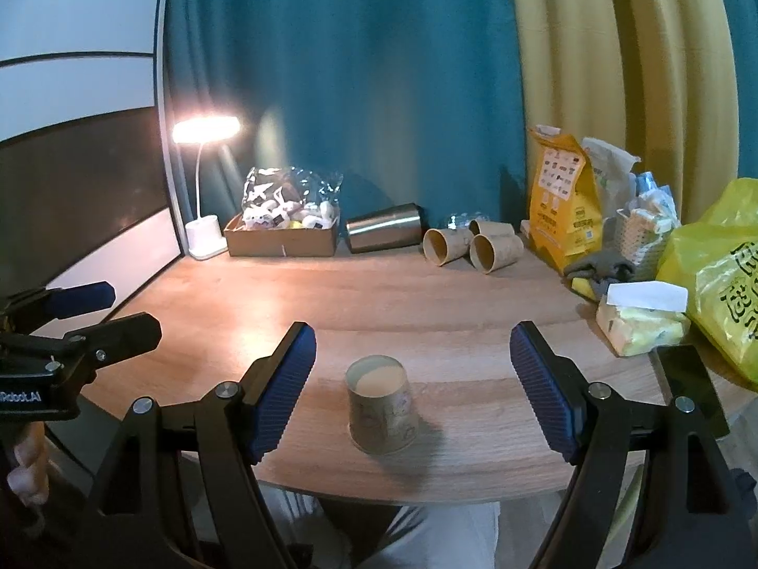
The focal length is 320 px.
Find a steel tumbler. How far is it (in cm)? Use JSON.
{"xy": [385, 226], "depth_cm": 66.4}
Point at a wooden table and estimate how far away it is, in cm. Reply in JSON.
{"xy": [417, 304], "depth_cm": 49.9}
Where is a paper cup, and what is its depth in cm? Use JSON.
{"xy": [382, 412], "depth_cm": 24.1}
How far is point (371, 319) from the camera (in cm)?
46.7
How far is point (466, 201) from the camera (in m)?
0.74
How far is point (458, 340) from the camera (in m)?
0.42
